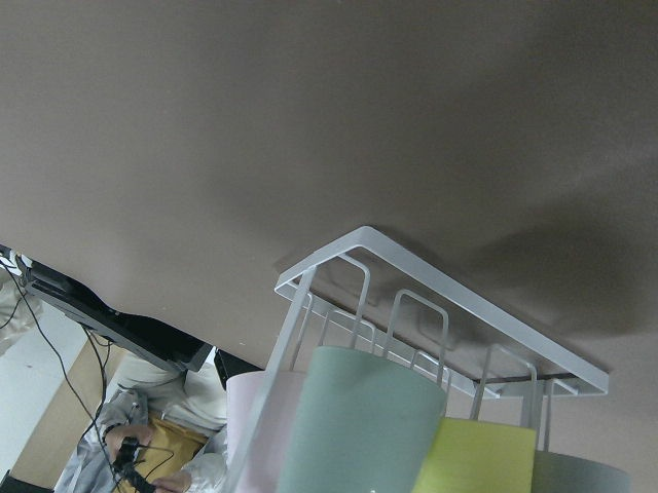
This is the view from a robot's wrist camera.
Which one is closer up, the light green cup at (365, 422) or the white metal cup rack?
The light green cup
